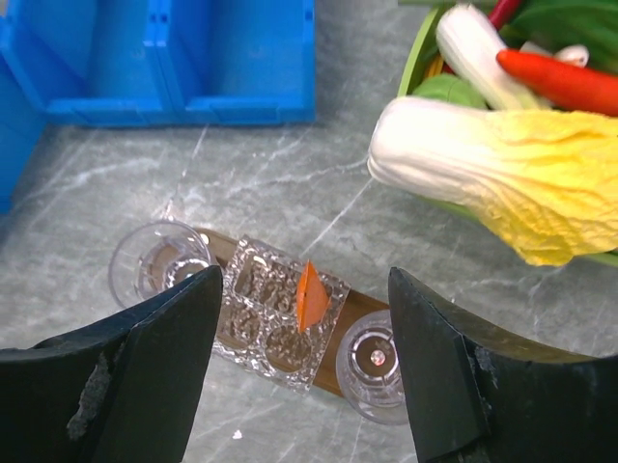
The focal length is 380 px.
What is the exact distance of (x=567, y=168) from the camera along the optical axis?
264 millimetres

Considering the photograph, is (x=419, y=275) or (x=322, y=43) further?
(x=322, y=43)

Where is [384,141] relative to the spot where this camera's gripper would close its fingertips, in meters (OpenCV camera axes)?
(0.060, -0.089, 0.154)

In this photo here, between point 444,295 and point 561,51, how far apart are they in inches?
10.96

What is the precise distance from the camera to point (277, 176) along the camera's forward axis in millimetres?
446

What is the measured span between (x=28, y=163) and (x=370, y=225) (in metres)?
0.416

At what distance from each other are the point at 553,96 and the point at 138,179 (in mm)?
452

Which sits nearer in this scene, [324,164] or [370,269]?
[370,269]

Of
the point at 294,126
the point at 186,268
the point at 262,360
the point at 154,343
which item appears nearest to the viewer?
the point at 154,343

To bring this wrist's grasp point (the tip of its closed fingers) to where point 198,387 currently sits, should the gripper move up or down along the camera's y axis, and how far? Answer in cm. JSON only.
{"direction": "down", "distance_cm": 3.2}

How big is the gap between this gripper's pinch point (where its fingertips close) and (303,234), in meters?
0.281

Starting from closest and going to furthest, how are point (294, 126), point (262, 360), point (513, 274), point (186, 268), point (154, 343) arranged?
point (154, 343)
point (262, 360)
point (186, 268)
point (513, 274)
point (294, 126)

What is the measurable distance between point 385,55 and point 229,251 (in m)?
0.315

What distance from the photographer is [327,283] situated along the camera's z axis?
1.016 ft

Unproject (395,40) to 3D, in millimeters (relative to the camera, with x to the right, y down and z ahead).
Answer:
(103, -245, 487)

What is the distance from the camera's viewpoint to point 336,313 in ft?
0.998

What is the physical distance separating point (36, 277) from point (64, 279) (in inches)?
1.28

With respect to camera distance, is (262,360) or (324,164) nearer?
(262,360)

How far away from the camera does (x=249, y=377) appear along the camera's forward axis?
1.298ft

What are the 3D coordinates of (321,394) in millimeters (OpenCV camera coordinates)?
(5, 171, 391)

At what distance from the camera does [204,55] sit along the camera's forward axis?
1.515ft

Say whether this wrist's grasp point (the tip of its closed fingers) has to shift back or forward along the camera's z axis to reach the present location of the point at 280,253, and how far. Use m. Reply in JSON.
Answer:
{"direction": "forward", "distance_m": 0.168}

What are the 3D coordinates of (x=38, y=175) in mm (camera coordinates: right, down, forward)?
(-332, -65, 450)

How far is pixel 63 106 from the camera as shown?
16.10 inches

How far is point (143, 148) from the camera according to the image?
1.497 feet

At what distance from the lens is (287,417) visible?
0.386 meters

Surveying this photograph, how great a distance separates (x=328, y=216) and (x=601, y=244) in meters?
0.253
